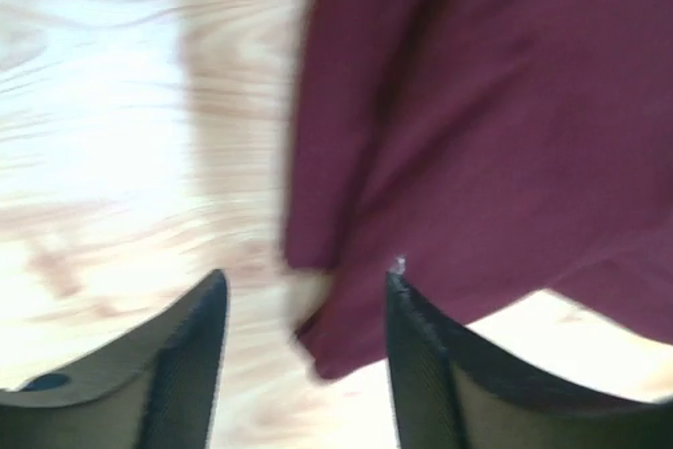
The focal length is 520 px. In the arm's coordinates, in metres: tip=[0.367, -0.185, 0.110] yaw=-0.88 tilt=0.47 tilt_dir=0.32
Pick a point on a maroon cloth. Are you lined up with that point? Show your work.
Maroon cloth: pixel (511, 120)
Where the gripper would land: (269, 173)
Error right in the picture ≈ 0.107 m
Error up in the picture ≈ 0.024 m
Picture right, in the arm's axes = (cos(yaw), sin(yaw)) = (cos(-0.88), sin(-0.88)) = (0.637, -0.771)
Picture up, in the arm's axes = (-sin(yaw), cos(yaw)) = (0.771, 0.637)
Move = error right · picture right + error up · picture up = 0.107 · (0.637, -0.771) + 0.024 · (0.771, 0.637) = (0.087, -0.067) m
New position = tip + move = (0.367, -0.185) + (0.087, -0.067) = (0.454, -0.252) m
Length of the move = √(0.087² + (-0.067)²) = 0.110 m
Lined up (within 0.02 m)? 0.110 ≥ 0.02, so no
